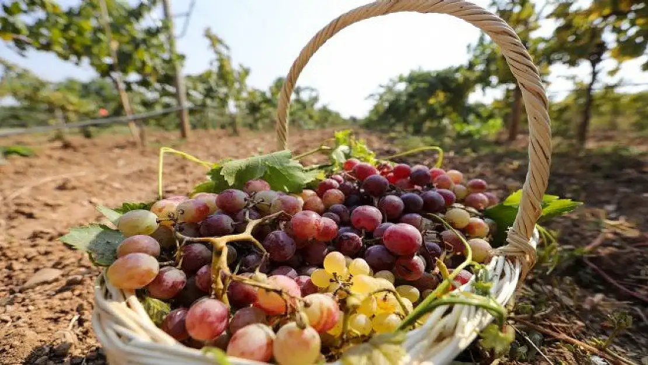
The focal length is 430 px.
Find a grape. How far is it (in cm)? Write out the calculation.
Pixel: (133, 271)
Endpoints: (107, 277), (158, 264)
Size in the image = √((158 − 107)² + (277 − 264)²) = 53 px
Real size ≈ 2.7 cm
Depth = focal length × real size ÷ size in the image = 430 × 2.7 ÷ 53 = 21.9 cm
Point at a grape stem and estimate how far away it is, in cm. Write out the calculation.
Pixel: (442, 286)
Endpoints: (401, 330), (461, 235)
Size in the image = √((461 − 401)² + (330 − 235)²) = 112 px
Real size ≈ 5.2 cm
Depth = focal length × real size ÷ size in the image = 430 × 5.2 ÷ 112 = 20.0 cm
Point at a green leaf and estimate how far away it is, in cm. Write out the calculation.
Pixel: (95, 242)
Endpoints: (62, 236), (117, 247)
Size in the image = √((117 − 62)² + (247 − 236)²) = 56 px
Real size ≈ 3.3 cm
Depth = focal length × real size ÷ size in the image = 430 × 3.3 ÷ 56 = 25.3 cm
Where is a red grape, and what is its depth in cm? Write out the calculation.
Pixel: (206, 319)
Endpoints: (189, 334), (225, 304)
Size in the image = √((225 − 189)² + (334 − 304)²) = 47 px
Real size ≈ 2.1 cm
Depth = focal length × real size ÷ size in the image = 430 × 2.1 ÷ 47 = 19.2 cm
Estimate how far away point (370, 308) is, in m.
0.213
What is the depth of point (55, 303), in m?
0.368
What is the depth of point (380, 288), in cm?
21.4
